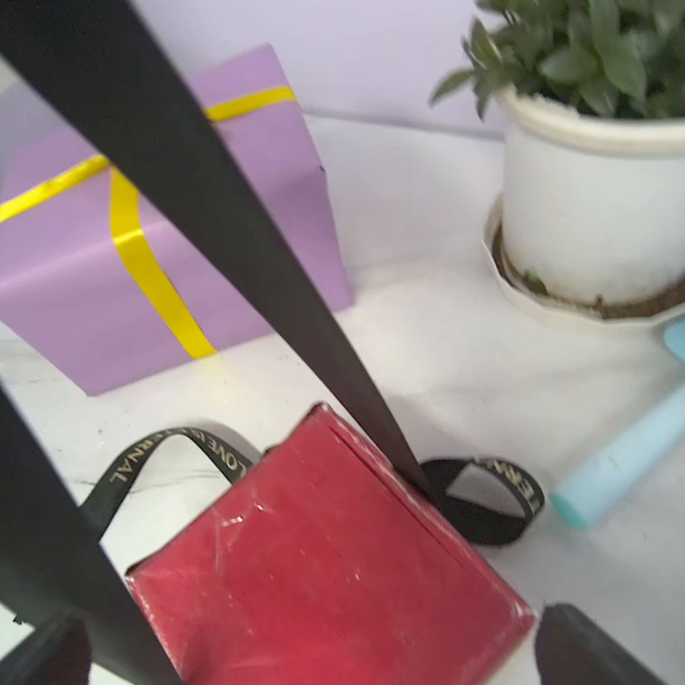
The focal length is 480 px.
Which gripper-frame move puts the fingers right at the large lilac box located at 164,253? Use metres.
Left 0.094 meters; up 0.007 meters; forward 0.244 meters

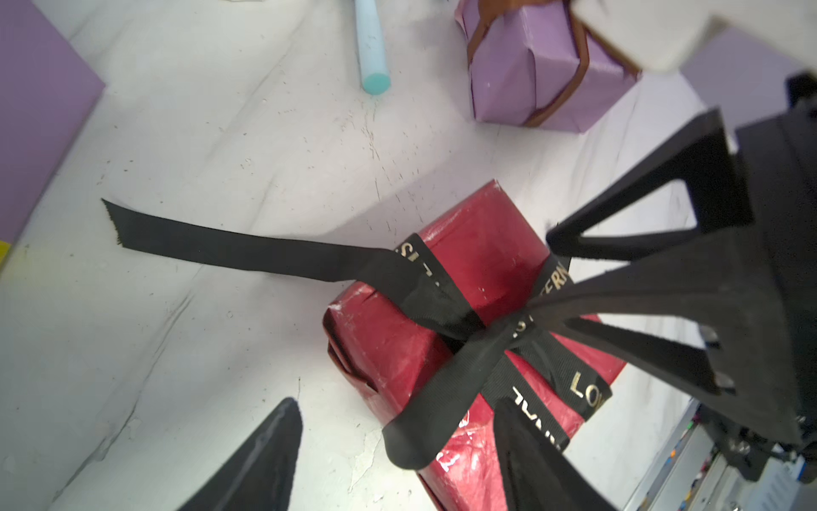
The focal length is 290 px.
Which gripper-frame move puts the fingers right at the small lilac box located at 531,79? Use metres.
Right 0.111 meters; up 0.101 meters; forward 0.219 meters

